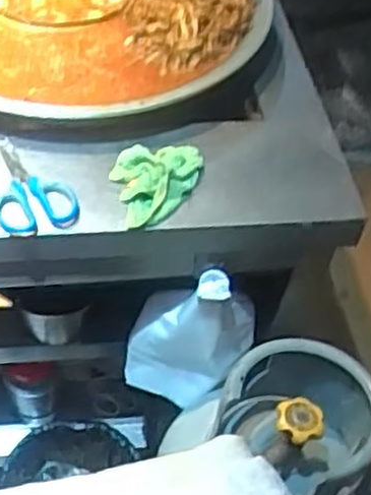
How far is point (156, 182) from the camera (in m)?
0.922
